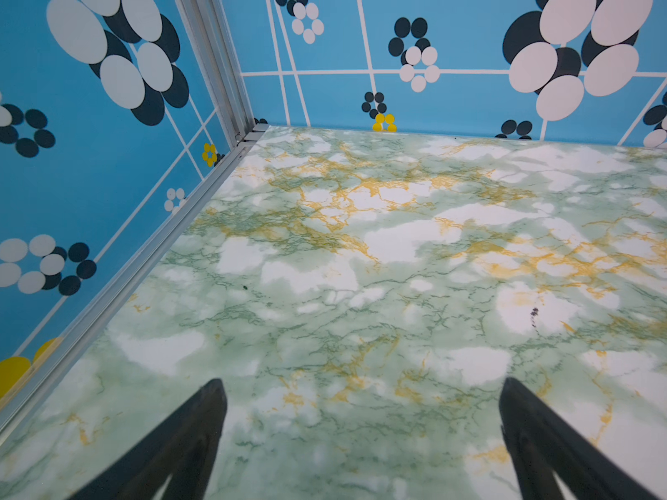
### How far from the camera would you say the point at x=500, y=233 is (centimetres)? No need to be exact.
25cm.

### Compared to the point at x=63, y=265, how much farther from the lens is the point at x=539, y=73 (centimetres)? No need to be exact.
4cm.

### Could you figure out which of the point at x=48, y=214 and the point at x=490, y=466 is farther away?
The point at x=48, y=214.

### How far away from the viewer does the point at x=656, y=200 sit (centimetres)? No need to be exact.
25cm.

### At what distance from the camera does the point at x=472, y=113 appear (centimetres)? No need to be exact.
38cm.

